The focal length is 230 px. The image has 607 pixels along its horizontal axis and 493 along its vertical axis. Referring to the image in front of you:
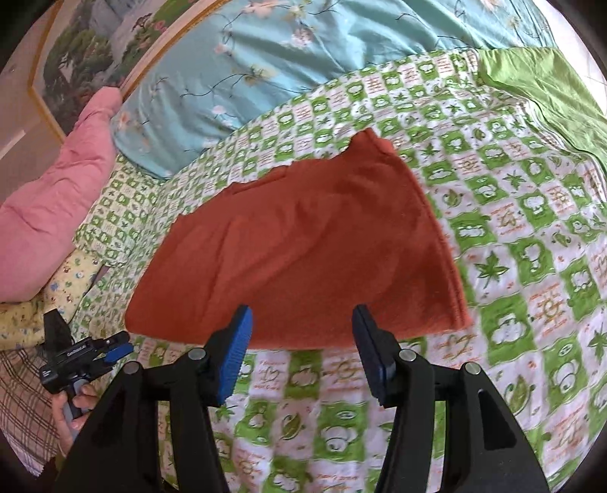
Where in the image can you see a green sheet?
(549,87)

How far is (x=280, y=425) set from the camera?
148mm

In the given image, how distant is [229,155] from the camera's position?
515 millimetres

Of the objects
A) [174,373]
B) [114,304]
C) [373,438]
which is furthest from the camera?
[114,304]

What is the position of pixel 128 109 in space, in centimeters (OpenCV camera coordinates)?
(-55.6, -45.4, 49.2)

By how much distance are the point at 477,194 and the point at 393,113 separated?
0.228 meters

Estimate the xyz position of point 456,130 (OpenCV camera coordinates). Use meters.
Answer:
(0.217, -0.167, 0.240)

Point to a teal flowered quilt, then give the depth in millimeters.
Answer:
(303, 56), 367 millimeters

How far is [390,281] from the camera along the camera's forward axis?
0.166 meters

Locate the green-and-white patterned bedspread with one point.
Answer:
[531,265]

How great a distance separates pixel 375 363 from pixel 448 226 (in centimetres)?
16.0

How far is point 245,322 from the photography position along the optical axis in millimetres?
103

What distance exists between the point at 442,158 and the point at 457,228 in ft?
0.386

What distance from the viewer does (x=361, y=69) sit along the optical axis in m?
0.366

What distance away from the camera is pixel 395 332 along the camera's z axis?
0.141 metres

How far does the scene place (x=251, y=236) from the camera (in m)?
0.275

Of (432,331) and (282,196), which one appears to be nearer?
(432,331)

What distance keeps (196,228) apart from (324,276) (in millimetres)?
255

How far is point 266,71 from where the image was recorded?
404mm

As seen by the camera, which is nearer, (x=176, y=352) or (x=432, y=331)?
(x=432, y=331)

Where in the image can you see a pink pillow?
[49,208]

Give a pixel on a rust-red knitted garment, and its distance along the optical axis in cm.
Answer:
(303, 245), 24.0 cm
